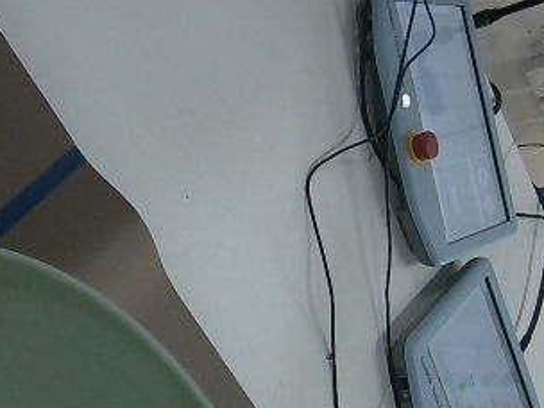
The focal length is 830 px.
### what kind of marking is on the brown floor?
a blue stripe

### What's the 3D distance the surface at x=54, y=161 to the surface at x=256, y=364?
Roughly 302 mm in a straight line.

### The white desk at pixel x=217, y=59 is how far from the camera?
Around 698 mm.

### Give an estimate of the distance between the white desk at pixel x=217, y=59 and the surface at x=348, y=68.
Around 193 mm.

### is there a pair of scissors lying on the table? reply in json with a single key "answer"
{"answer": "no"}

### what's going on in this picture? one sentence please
two blue-grey control devices with screens sit on a white table with black cables running across it, and a rounded green object pokes in at the corner.

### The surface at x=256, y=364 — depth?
I'd estimate 670 mm.

